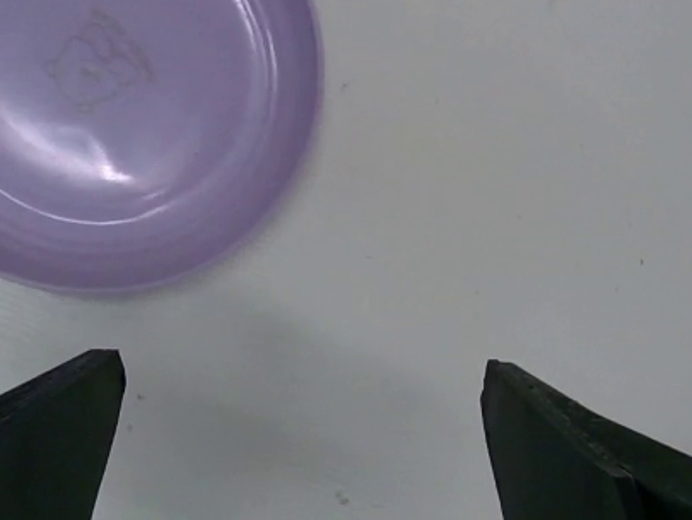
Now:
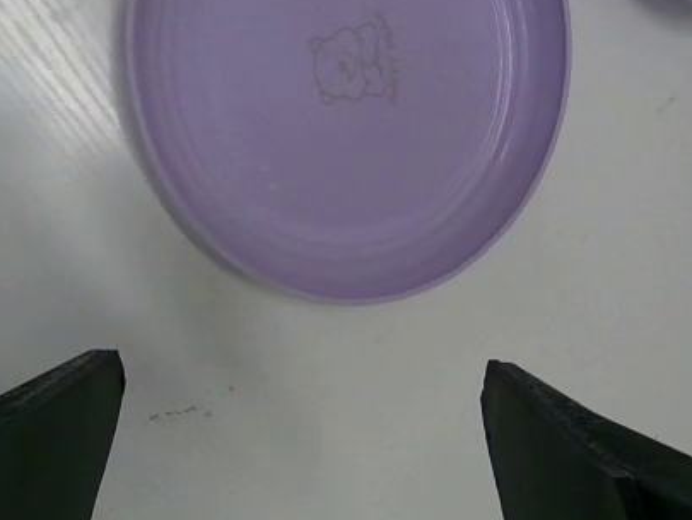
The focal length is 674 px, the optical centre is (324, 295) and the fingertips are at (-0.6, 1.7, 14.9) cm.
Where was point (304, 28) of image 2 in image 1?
[31, 58]
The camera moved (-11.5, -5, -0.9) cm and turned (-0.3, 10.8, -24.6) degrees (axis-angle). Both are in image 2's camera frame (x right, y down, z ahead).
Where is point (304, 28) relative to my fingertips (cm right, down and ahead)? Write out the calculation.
Same point in image 1: (31, 58)
Lens distortion: small
With the camera's turn undone = (31, 58) rotated by (0.3, -10.8, 24.6) degrees = (13, -106)
Shift in x = 13 - 304 = -291 px
Pixels from centre = 13 - 324 = -311 px
Depth = (focal length * move right - pixels from centre * move ahead) / shift = (674 * (-11.5) - (-311) * (-0.9)) / (-291) = (-7751 - 279.9) / (-291) = -8030.9 / (-291) = 27.6 cm
Right of the camera = (x - centre x) * depth / focal length = (304 - 324) * 27.6 / 674 = -0.8 cm
Down from the camera = (y - centre y) * depth / focal length = (28 - 295) * 27.6 / 674 = -10.9 cm
Offset = (right, down, depth) - fingertips = (-0.8, -10.9, 27.6) - (-0.6, 1.7, 14.9) = (-0.2, -12.6, 12.7) cm
If I closed now, would that point be between the fingertips? no
